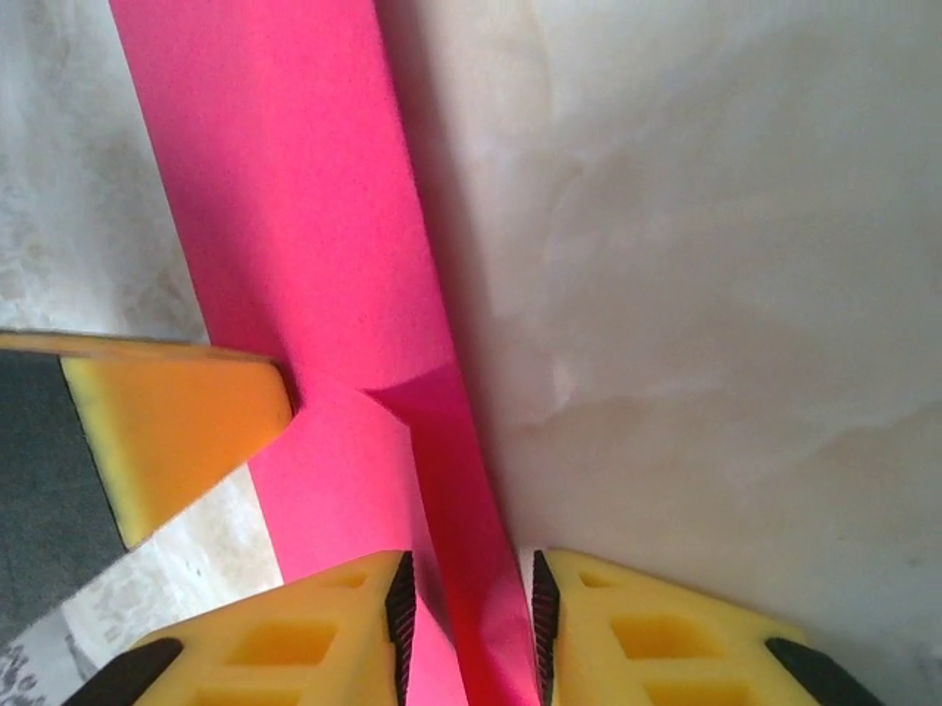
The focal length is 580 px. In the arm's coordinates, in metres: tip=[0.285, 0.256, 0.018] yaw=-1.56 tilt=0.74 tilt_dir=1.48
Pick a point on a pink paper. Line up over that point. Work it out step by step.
Pink paper: at (267, 96)
Spot straight below the gripper: (494, 562)
Error right in the image ≈ -0.051 m
Error up in the image ≈ 0.074 m
Image right, in the arm's axes = (cos(yaw), sin(yaw)) = (cos(-1.56), sin(-1.56)) = (0.011, -1.000)
Image up, in the arm's axes = (-sin(yaw), cos(yaw)) = (1.000, 0.011)
Move = error right × image right + error up × image up = -0.051 × (0.011, -1.000) + 0.074 × (1.000, 0.011) = (0.073, 0.052) m
New position = tip + move = (0.285, 0.256) + (0.073, 0.052) = (0.358, 0.308) m
Length of the move = √(0.073² + 0.052²) = 0.090 m
Lined up to begin with (within 0.02 m)? 0.090 ≥ 0.02, so no
